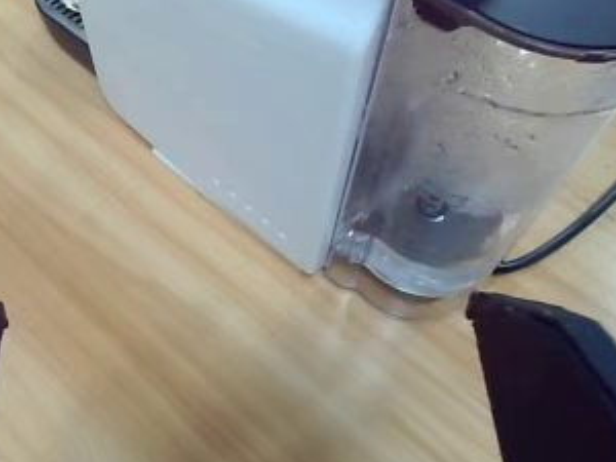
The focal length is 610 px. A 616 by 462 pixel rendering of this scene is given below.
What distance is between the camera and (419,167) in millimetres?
236

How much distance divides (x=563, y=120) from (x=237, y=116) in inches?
5.23

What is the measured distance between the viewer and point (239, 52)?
249 millimetres

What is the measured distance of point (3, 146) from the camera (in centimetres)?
35.6

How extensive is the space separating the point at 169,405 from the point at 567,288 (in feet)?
0.706

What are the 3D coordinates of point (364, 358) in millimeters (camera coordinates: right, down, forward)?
(28, 63, 304)

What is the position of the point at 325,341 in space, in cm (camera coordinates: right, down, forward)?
(0.9, 5.6, 30.7)

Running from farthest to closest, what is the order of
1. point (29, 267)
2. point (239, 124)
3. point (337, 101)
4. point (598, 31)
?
point (29, 267) → point (239, 124) → point (337, 101) → point (598, 31)

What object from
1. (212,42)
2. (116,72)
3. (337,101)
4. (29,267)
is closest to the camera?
(337,101)

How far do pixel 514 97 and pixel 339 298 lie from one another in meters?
0.152

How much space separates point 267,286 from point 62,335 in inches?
4.30

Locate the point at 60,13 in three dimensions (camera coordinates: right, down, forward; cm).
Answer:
(-15.2, -13.3, 38.4)

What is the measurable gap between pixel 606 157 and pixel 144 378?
293 mm

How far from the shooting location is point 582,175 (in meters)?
0.383

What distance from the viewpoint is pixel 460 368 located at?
30.7 cm

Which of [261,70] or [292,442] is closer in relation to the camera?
[261,70]

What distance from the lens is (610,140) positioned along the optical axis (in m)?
0.399

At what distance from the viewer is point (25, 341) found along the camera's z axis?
0.288 m

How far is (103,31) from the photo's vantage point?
31.8 cm

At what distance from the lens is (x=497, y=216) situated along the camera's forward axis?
24.9 cm

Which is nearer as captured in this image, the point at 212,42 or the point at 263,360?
the point at 212,42

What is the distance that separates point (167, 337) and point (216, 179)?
0.292 ft

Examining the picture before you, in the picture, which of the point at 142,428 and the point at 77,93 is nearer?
the point at 142,428
